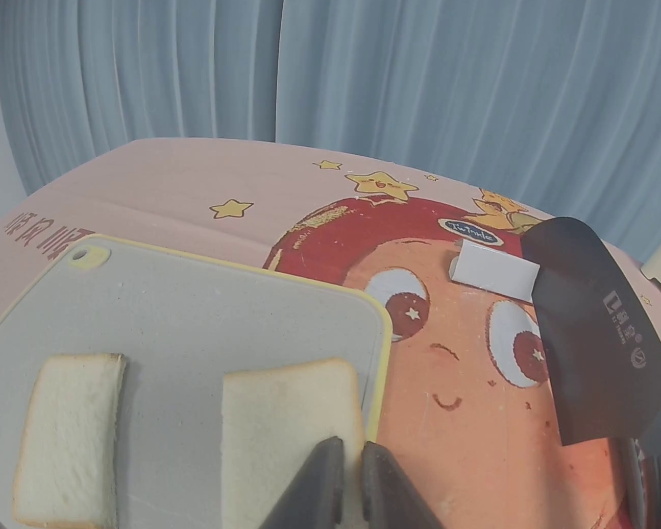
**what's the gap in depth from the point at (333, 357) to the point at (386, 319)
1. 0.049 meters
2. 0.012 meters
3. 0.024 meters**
3. 0.024 meters

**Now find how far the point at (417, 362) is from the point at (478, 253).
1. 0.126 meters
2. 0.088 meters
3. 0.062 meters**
2. 0.088 meters

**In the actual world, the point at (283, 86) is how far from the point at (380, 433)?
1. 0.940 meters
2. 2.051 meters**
1. 0.940 meters

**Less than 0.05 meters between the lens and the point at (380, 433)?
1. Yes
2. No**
2. No

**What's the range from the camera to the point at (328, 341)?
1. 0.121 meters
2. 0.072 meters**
1. 0.121 meters

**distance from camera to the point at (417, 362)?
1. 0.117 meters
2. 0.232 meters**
1. 0.117 meters

